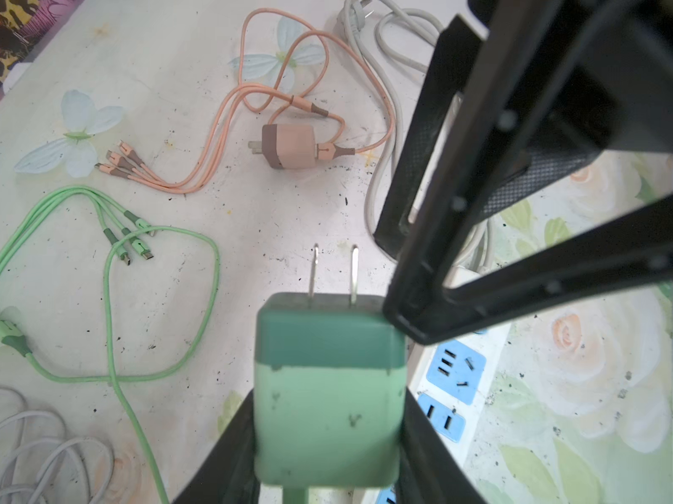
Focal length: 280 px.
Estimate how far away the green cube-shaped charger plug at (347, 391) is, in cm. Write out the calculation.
True size ~ 3.8 cm
Opposite edges: (254, 389), (404, 393)
Size in pixels = sqrt((404 - 254)**2 + (393 - 389)**2) = 150 px
Distance from the camera = focal length * true size / size in pixels = 280 * 3.8 / 150 = 7.1 cm
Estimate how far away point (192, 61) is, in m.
0.34
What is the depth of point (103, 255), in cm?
26.6
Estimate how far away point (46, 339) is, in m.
0.24
